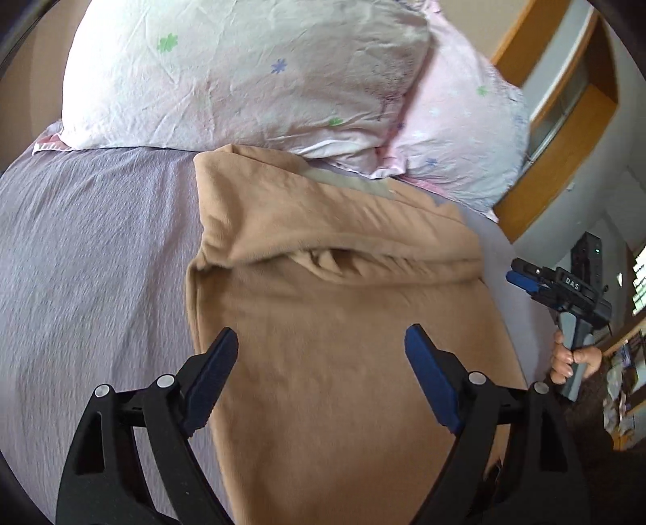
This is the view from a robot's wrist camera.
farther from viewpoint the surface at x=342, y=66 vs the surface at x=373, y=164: The surface at x=373, y=164.
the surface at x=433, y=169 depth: 16.8 inches.
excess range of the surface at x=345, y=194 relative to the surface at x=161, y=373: 7.8 inches.
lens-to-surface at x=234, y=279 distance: 6.5 inches.
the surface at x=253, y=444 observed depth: 4.2 inches.
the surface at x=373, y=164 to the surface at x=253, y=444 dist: 15.7 inches.
